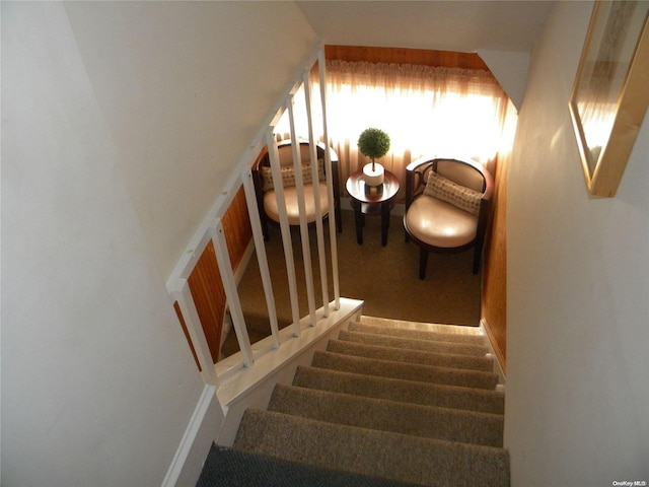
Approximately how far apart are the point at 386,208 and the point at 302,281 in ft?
3.16

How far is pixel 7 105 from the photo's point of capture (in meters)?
0.77

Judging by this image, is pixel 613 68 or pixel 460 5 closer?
pixel 613 68

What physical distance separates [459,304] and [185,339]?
3.21 metres

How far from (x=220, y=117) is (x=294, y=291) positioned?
1.07 m

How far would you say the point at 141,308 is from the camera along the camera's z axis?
123 cm

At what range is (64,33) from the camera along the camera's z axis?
0.91 m

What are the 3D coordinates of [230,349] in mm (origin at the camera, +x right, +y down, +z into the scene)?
(-737, 832, 4109)

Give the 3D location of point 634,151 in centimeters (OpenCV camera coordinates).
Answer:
(57, -17, 96)

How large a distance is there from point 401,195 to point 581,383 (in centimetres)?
401

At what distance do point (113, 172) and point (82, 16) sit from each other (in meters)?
0.30

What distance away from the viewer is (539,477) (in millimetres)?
1379

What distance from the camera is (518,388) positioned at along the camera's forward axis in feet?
6.13

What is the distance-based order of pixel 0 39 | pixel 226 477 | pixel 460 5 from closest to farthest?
1. pixel 0 39
2. pixel 226 477
3. pixel 460 5

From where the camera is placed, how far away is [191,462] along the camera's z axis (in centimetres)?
157

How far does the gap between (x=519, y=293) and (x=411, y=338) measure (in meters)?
1.50

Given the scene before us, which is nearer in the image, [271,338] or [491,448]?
[491,448]

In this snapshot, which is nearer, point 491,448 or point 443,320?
point 491,448

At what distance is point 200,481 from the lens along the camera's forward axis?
1.64 metres

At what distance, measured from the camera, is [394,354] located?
3.04 metres

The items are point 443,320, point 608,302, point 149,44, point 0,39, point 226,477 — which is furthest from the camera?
point 443,320

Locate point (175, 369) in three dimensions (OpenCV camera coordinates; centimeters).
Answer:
(-41, 35, 145)

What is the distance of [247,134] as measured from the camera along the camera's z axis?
1.93 meters
